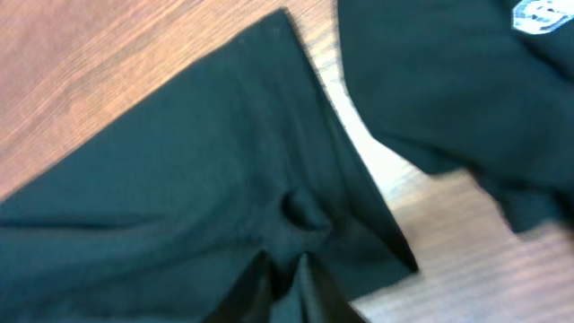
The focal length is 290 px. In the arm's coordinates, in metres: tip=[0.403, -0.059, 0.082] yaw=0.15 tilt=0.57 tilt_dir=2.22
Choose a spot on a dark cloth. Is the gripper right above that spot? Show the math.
Dark cloth: at (210, 218)
Spot straight below the gripper: (328, 225)
Error right in the image ≈ -0.085 m
Error up in the image ≈ 0.001 m
Image right, in the arm's axes = (cos(yaw), sin(yaw)) = (cos(0.15), sin(0.15)) = (0.989, 0.149)
Image up, in the arm's axes = (-sin(yaw), cos(yaw)) = (-0.149, 0.989)
Move = error right × image right + error up × image up = -0.085 × (0.989, 0.149) + 0.001 × (-0.149, 0.989) = (-0.084, -0.012) m
Target = tip + move = (0.403, -0.059) + (-0.084, -0.012) = (0.319, -0.071) m
Length of the move = √((-0.084)² + (-0.012)²) = 0.085 m
Lined up (within 0.02 m)? 0.085 ≥ 0.02, so no
